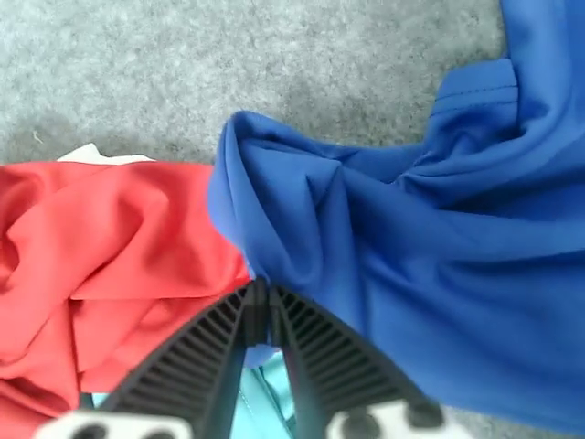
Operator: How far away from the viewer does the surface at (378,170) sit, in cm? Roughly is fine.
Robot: 19 centimetres
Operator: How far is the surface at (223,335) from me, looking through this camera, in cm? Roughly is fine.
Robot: 10 centimetres
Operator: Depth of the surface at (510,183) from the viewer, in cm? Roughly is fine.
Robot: 17 centimetres
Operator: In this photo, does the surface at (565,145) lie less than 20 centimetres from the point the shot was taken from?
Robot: Yes
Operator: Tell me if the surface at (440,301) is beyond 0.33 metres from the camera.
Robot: No
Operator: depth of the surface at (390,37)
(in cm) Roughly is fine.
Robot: 21 centimetres
